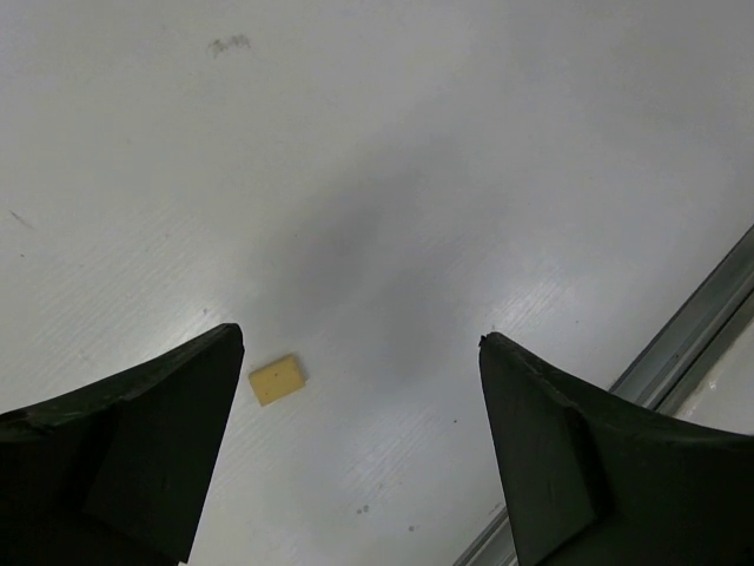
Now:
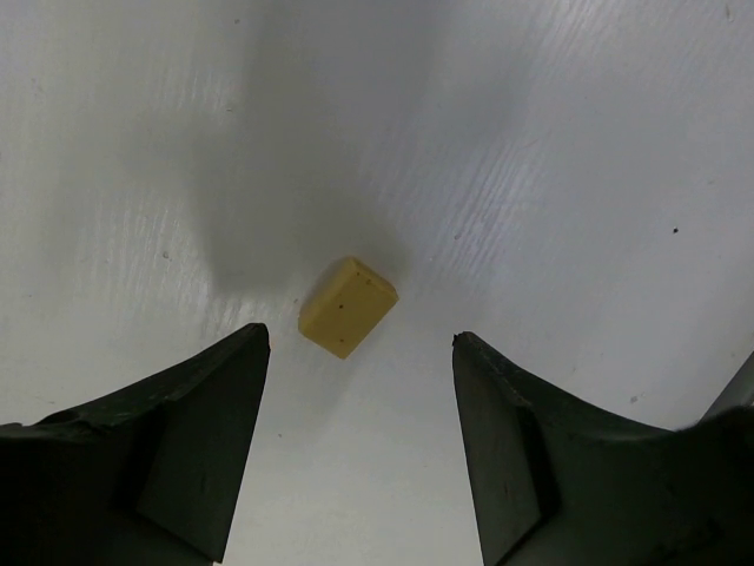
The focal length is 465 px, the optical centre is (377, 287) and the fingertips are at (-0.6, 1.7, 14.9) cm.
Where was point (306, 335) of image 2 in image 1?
[250, 383]
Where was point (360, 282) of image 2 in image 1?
[291, 367]
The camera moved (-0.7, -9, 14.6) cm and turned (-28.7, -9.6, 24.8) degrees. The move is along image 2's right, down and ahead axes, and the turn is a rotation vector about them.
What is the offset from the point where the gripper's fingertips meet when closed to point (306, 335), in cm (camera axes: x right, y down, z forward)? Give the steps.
Match in image 1: (250, 383)
Lens distortion: small
Corrected for the turn = (250, 383) rotated by (28.7, 9.6, -24.8) degrees = (330, 180)
Shift in y = 180 - 335 = -155 px
Pixels from centre = 180 - 287 = -107 px
Depth = (focal length * move down - pixels from centre * move ahead) / shift = (465 * (-9) - (-107) * 14.6) / (-155) = (-4185 - (-1562.2)) / (-155) = -2622.8 / (-155) = 16.9 cm
Right of the camera = (x - centre x) * depth / focal length = (306 - 377) * 16.9 / 465 = -2.6 cm
Down from the camera = (y - centre y) * depth / focal length = (335 - 287) * 16.9 / 465 = 1.7 cm
Offset = (right, down, depth) - fingertips = (-2.6, 1.7, 16.9) - (-0.6, 1.7, 14.9) = (-2.0, 0.0, 2.0) cm
Between the fingers? maybe
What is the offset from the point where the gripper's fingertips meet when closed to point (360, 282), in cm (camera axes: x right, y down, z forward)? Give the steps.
Match in image 1: (291, 367)
Lens distortion: small
Corrected for the turn = (291, 367) rotated by (28.7, 9.6, -24.8) degrees = (358, 148)
Shift in y = 148 - 282 = -134 px
Pixels from centre = 148 - 287 = -139 px
Depth = (focal length * move down - pixels from centre * move ahead) / shift = (465 * (-9) - (-139) * 14.6) / (-134) = (-4185 - (-2029.4)) / (-134) = -2155.6 / (-134) = 16.1 cm
Right of the camera = (x - centre x) * depth / focal length = (360 - 377) * 16.1 / 465 = -0.6 cm
Down from the camera = (y - centre y) * depth / focal length = (282 - 287) * 16.1 / 465 = -0.2 cm
Offset = (right, down, depth) - fingertips = (-0.6, -0.2, 16.1) - (-0.6, 1.7, 14.9) = (0.0, -1.9, 1.2) cm
Between the fingers? no
